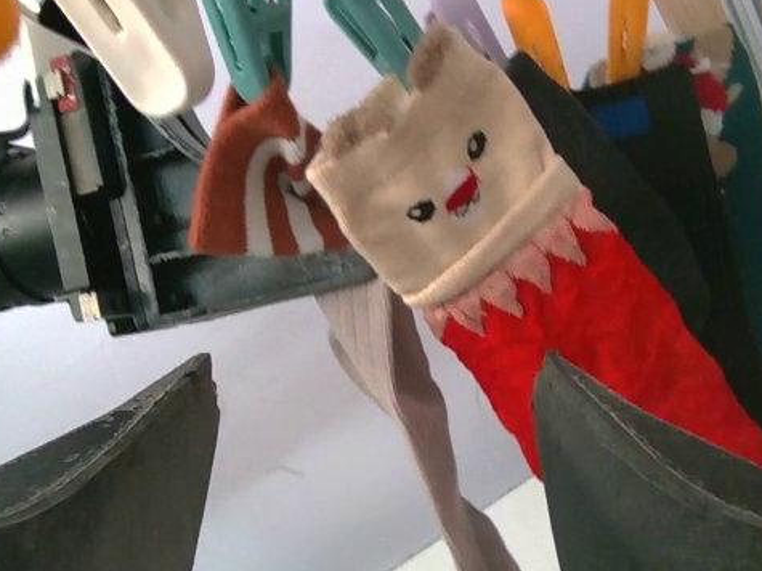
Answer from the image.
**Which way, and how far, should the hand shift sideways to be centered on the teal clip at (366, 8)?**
left 3mm

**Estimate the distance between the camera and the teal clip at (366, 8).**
approximately 206mm

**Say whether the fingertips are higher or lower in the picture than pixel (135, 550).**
higher

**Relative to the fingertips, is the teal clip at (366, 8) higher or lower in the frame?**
higher

